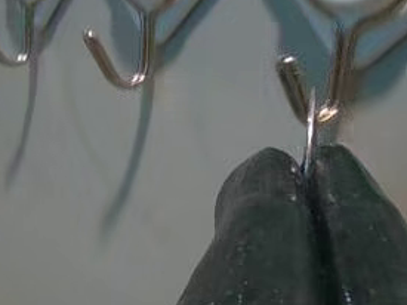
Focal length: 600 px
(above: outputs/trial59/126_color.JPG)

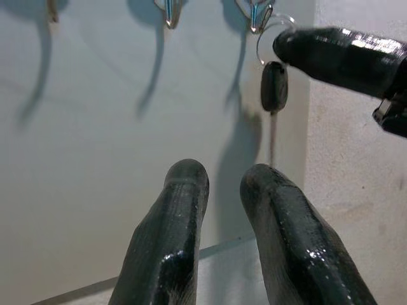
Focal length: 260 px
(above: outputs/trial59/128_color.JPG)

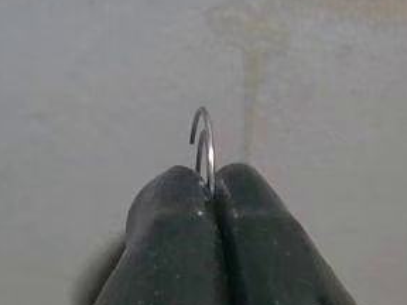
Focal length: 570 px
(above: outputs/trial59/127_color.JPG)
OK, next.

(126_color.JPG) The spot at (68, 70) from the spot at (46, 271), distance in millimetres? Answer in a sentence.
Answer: The distance from the spot at (68, 70) to the spot at (46, 271) is 70 mm.
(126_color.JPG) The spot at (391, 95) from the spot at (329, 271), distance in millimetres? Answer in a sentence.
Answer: Measured in 3D, the distance from the spot at (391, 95) to the spot at (329, 271) is 59 mm.
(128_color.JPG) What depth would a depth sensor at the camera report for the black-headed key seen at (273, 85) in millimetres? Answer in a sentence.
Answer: From the lens, the black-headed key seen at (273, 85) is about 169 mm away.
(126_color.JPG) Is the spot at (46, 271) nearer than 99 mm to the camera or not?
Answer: no
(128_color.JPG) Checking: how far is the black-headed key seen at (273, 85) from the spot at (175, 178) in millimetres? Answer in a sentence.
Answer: In the real scene, the black-headed key seen at (273, 85) and the spot at (175, 178) are separated by 113 mm, point to point.
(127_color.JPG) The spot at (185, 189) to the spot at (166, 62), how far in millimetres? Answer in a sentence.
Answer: The distance from the spot at (185, 189) to the spot at (166, 62) is 343 mm.
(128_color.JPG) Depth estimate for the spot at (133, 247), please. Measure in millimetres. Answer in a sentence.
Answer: The spot at (133, 247) appears at a camera distance of 62 mm.
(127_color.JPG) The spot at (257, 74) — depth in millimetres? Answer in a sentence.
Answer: From the lens, the spot at (257, 74) is about 418 mm away.
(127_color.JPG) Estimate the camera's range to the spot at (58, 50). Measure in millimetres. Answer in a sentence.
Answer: The spot at (58, 50) lies at roughly 420 mm from the camera.
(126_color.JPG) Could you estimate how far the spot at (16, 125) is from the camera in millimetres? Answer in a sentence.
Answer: The spot at (16, 125) lies at roughly 218 mm from the camera.
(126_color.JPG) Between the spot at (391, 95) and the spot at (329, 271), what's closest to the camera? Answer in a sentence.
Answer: Of the spot at (329, 271) and the spot at (391, 95), the one nearer the lens is the spot at (329, 271).
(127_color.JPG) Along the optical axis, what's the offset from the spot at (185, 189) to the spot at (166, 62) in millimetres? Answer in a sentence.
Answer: Subtracting the depth of the spot at (185, 189) from that of the spot at (166, 62) gives 335 mm.
